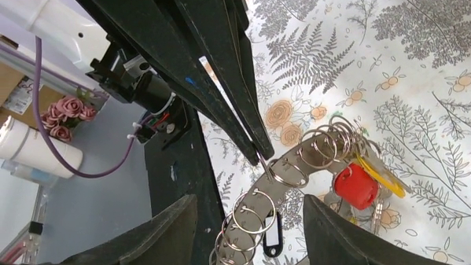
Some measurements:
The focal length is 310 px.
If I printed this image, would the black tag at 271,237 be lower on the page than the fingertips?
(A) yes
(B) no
A
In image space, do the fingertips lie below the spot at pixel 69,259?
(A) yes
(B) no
B
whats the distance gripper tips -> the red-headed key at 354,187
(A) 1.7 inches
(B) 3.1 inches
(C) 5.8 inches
B
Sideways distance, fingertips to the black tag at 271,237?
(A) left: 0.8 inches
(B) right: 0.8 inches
B
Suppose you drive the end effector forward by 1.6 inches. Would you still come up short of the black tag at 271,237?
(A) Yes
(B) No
A
